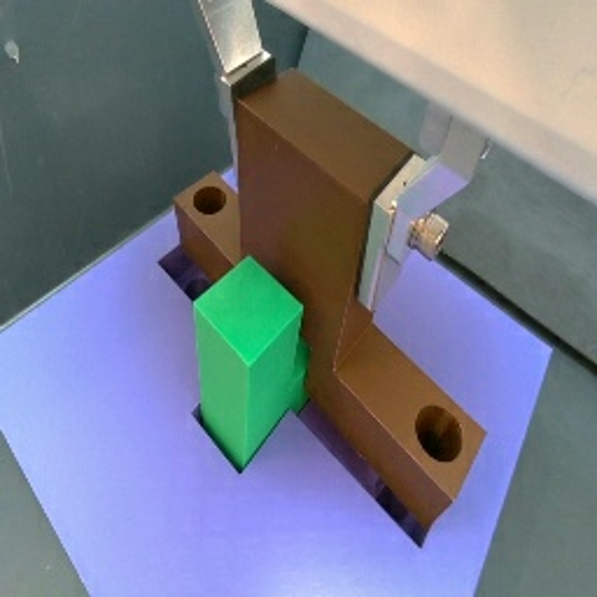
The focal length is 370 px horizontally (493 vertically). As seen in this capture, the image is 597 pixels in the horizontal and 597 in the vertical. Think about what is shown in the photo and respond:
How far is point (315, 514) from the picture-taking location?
0.16m

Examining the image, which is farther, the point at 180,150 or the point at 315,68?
the point at 315,68

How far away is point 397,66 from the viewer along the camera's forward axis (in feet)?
0.25

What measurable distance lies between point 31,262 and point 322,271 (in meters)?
0.23

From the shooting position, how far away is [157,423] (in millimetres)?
172

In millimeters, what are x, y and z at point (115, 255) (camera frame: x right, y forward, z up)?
(-109, 223, 20)

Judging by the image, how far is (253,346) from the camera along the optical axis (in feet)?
0.43

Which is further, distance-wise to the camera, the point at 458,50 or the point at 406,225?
the point at 406,225

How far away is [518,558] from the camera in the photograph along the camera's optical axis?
20.9cm

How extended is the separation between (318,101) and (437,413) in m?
0.11

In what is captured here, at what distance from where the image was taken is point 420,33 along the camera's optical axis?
0.233 ft

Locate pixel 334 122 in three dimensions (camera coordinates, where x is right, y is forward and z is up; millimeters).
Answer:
(15, 125, 45)

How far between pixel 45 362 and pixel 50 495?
54mm

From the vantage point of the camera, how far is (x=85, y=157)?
0.27 meters

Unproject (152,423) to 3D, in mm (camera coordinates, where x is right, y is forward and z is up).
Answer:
(-66, 172, -45)

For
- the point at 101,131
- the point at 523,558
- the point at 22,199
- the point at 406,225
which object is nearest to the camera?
the point at 406,225

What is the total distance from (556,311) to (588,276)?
29mm

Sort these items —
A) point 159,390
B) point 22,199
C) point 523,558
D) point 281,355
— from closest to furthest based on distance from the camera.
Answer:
point 281,355 < point 159,390 < point 523,558 < point 22,199

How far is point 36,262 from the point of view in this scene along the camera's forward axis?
0.853 feet

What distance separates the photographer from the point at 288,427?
178 millimetres

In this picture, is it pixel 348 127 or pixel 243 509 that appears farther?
pixel 243 509

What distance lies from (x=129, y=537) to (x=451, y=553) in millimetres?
136
